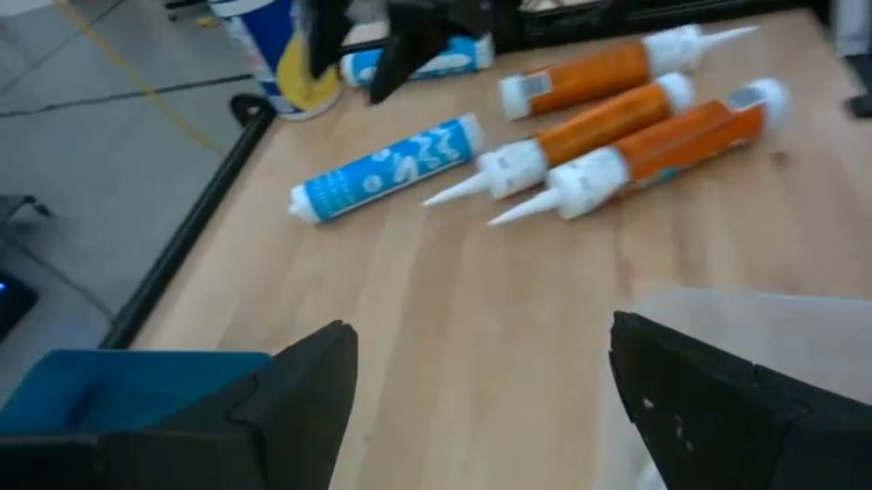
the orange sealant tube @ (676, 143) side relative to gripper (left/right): right
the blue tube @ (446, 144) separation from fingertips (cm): 39
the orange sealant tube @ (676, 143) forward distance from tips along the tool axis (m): 0.30
